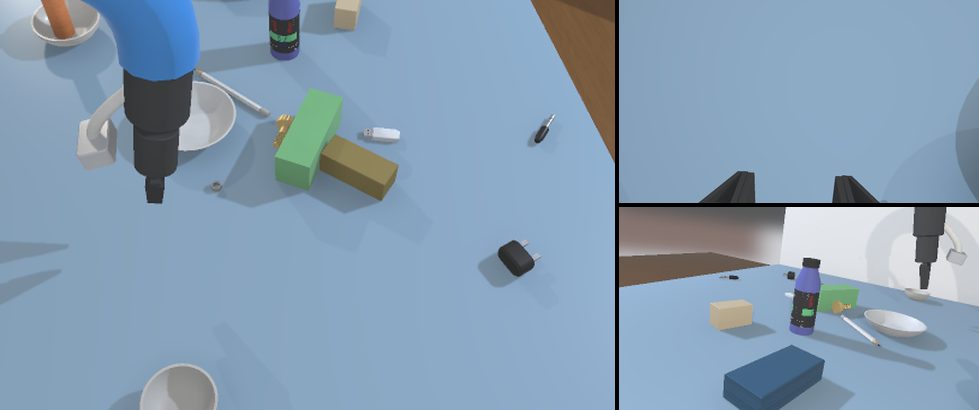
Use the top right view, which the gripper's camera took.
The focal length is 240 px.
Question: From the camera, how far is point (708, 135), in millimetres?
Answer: 164 millimetres from the camera.

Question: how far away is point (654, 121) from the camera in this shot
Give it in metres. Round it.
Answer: Around 0.17 metres.

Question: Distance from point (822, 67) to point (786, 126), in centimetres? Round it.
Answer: Around 5 centimetres, point to point.

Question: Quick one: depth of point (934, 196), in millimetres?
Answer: The camera is 154 millimetres from point (934, 196).

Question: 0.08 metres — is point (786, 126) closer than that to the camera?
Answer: No.

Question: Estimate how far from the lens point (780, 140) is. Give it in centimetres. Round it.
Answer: About 16 centimetres from the camera.

